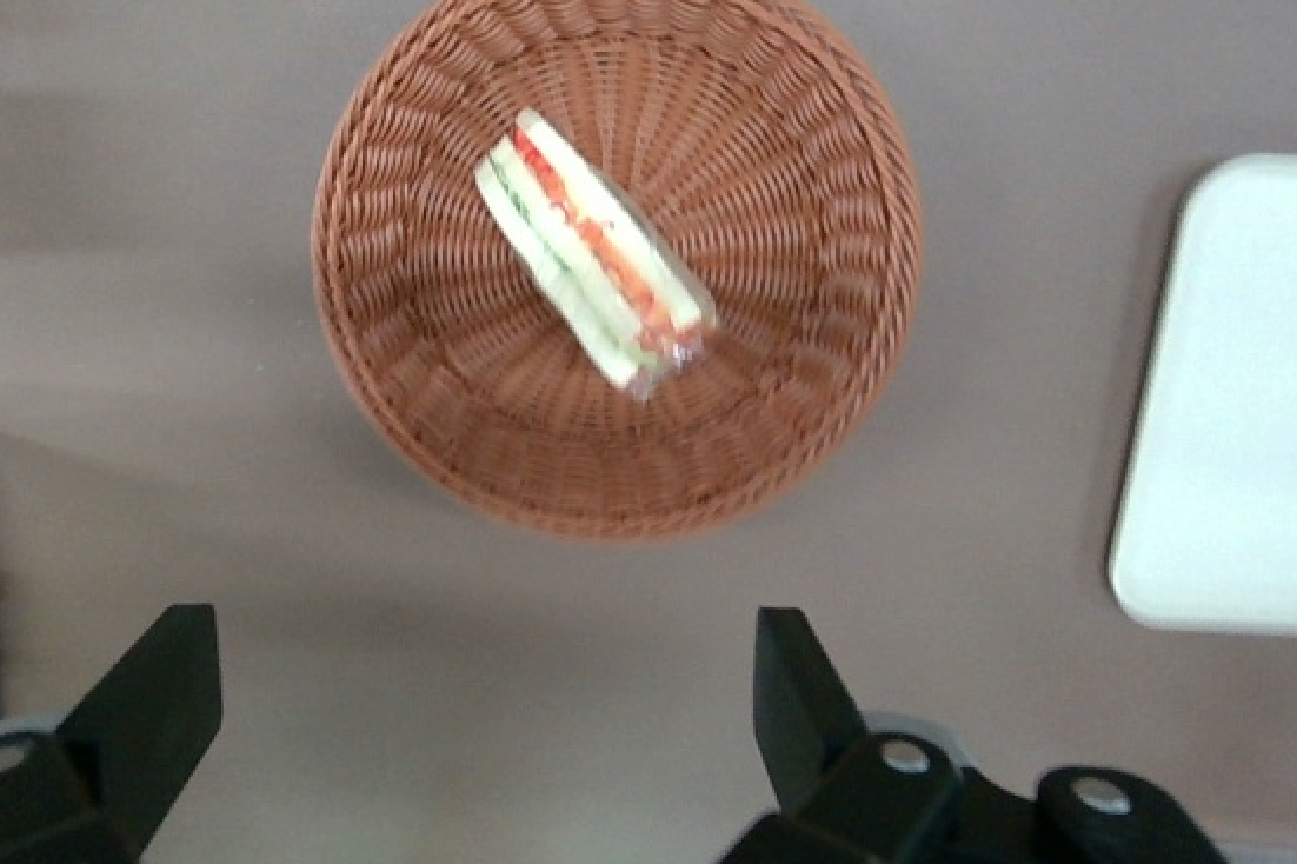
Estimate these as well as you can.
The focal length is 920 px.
Would a 10 centimetres slot accommodate the round reddish-brown wicker basket near x=391, y=222 widthwise?
a) Yes b) No
b
What's the 3D distance the round reddish-brown wicker basket near x=391, y=222 to the sandwich near x=592, y=250?
a) 7 centimetres b) 4 centimetres c) 24 centimetres d) 13 centimetres
d
Looking at this photo, what's the depth of the sandwich near x=592, y=250?
a) 67 centimetres b) 112 centimetres c) 40 centimetres
c
How far does the camera sit from the round reddish-brown wicker basket near x=391, y=222?
a) 157 centimetres b) 86 centimetres c) 47 centimetres
c
